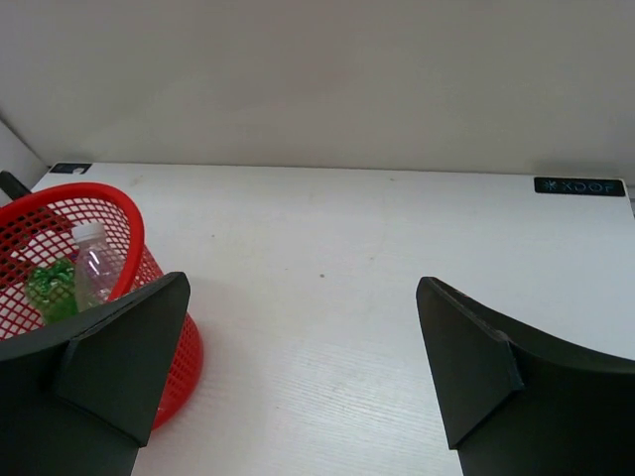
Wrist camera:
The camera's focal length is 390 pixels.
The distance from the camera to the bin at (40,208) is 422 millimetres.
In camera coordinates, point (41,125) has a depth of 794 millimetres.
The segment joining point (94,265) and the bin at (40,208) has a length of 89 millimetres.
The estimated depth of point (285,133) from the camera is 638 millimetres.
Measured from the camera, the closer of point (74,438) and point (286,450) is point (74,438).
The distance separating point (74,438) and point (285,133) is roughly 598 millimetres.
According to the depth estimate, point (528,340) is 84 millimetres from the camera.
